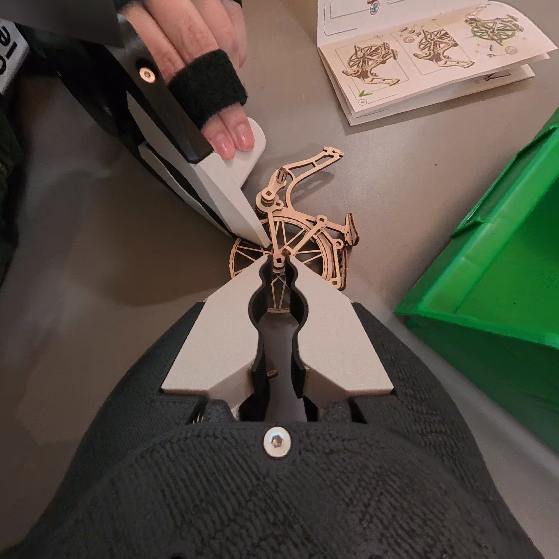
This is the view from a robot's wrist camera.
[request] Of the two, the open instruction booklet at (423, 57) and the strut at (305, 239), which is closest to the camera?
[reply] the strut
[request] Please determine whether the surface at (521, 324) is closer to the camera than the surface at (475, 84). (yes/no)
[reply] yes
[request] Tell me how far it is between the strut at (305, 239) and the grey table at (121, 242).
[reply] about 0.139 m
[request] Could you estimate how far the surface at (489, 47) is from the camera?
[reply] about 0.188 m
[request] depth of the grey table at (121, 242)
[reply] about 0.178 m
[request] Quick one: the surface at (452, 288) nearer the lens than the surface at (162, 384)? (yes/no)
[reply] no
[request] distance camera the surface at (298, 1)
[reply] about 0.224 m
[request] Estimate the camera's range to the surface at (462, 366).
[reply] about 0.135 m
